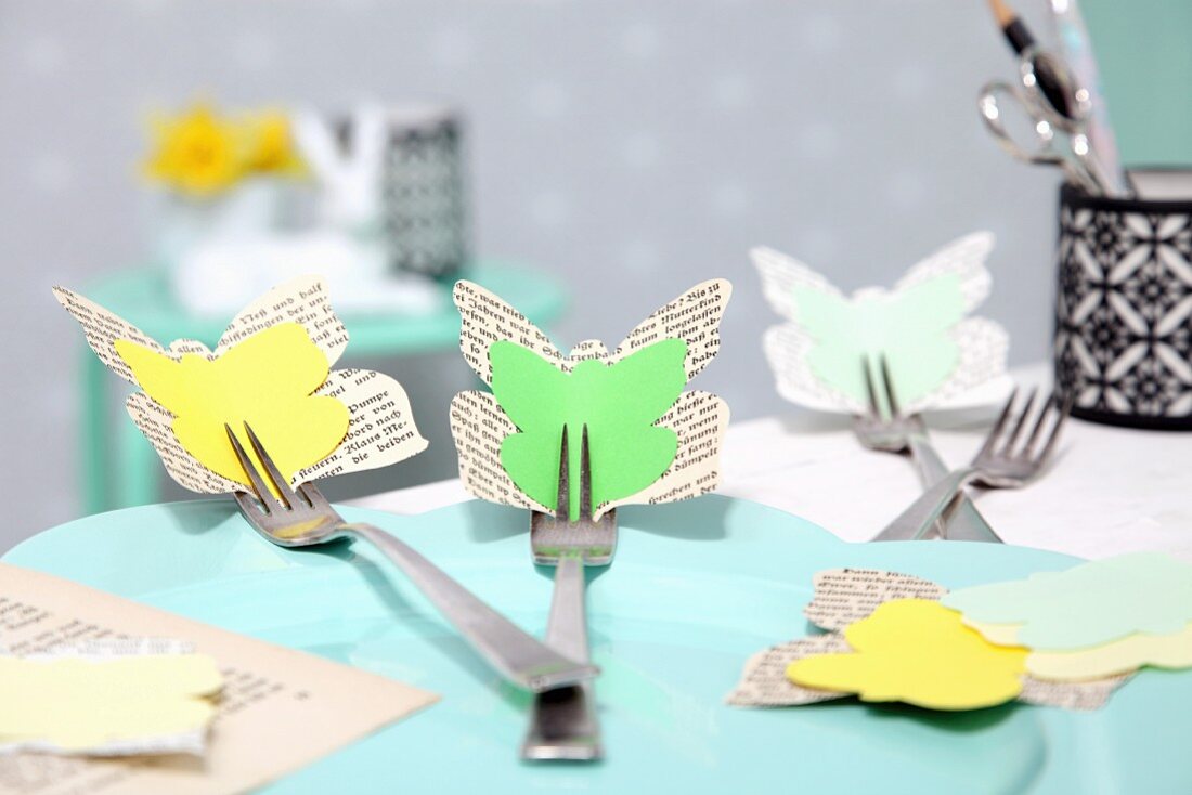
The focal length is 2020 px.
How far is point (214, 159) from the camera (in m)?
1.302
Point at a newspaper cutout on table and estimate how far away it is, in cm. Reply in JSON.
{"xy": [858, 604], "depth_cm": 50.5}
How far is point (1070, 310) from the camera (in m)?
0.736
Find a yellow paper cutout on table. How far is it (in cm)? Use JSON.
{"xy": [916, 660], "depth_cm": 47.2}
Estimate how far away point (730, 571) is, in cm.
54.4
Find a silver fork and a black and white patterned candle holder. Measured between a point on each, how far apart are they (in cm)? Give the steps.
Silver fork: pixel (428, 577), depth ≈ 50.7 cm
Black and white patterned candle holder: pixel (425, 192), depth ≈ 135.1 cm
Difference in the image plane ≈ 19.6 cm
Depth difference = 135.1 - 50.7 = 84.4 cm
Straight-line distance = √(difference in the image plane² + depth difference²) = √(19.6² + 84.4²) = 86.6 cm
